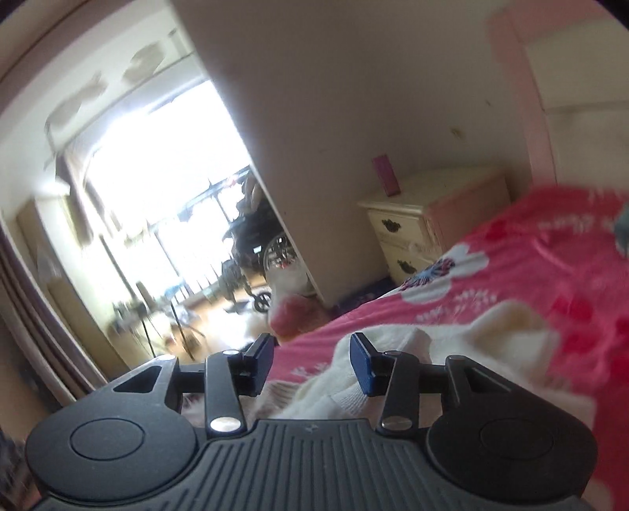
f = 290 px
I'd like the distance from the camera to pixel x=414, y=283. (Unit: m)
Roughly 0.58 m from the viewpoint.

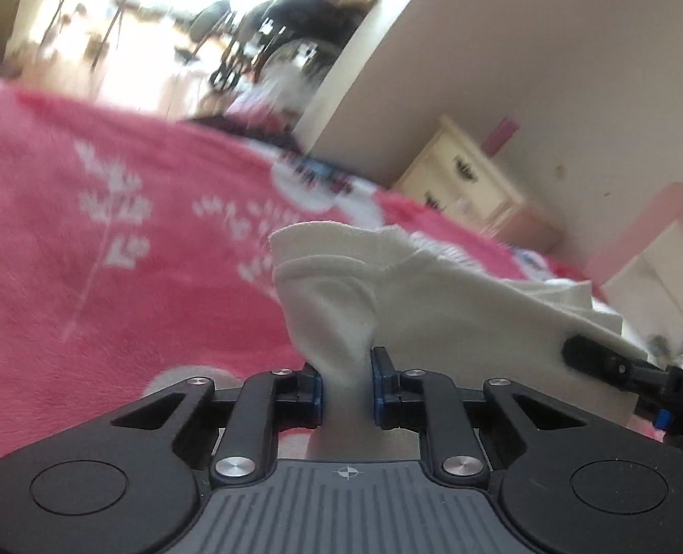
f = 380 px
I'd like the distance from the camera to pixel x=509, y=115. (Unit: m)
Roughly 1.56 m from the viewpoint.

